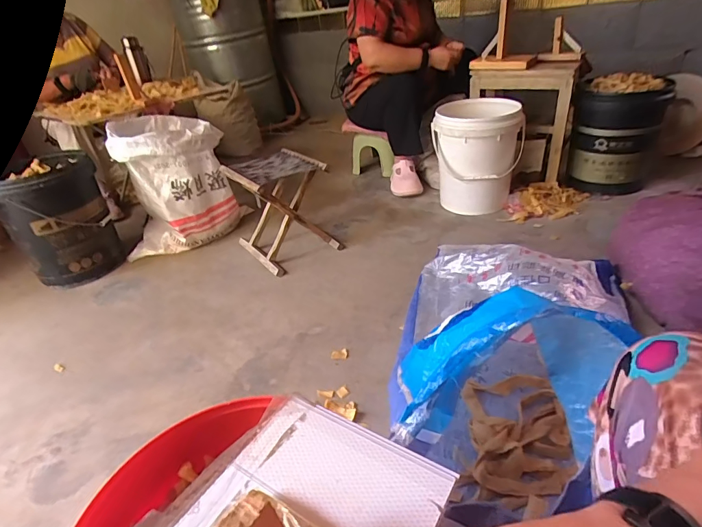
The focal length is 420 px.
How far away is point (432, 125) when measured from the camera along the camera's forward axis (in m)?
1.442

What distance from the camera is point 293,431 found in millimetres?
420

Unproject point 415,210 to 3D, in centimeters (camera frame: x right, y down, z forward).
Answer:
(24.5, -20.3, 159.0)

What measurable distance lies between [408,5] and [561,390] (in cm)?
140.2

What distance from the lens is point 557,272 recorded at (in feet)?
3.094

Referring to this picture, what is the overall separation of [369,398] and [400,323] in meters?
0.251

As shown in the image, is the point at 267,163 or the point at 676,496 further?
the point at 267,163

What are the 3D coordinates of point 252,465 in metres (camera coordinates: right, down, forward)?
(-0.093, 0.191, 0.394)

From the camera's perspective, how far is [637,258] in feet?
3.373

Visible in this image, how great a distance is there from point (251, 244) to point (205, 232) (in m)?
0.201

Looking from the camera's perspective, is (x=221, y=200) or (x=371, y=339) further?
(x=221, y=200)

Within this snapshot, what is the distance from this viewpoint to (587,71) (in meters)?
1.526

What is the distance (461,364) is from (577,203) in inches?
48.11

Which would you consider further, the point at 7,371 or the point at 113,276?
the point at 113,276

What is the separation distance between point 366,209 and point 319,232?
12.27 inches

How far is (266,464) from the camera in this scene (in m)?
0.393

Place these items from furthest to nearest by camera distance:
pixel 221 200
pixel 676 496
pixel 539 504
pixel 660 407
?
pixel 221 200 → pixel 539 504 → pixel 660 407 → pixel 676 496

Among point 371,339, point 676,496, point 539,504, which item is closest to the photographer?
point 676,496

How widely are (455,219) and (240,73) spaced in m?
1.746

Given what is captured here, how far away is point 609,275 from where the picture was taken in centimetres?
105.8

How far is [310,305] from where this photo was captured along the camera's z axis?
3.799ft

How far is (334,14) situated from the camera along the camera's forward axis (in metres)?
2.401

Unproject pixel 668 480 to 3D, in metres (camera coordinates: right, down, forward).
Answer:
(0.200, 0.136, 0.262)
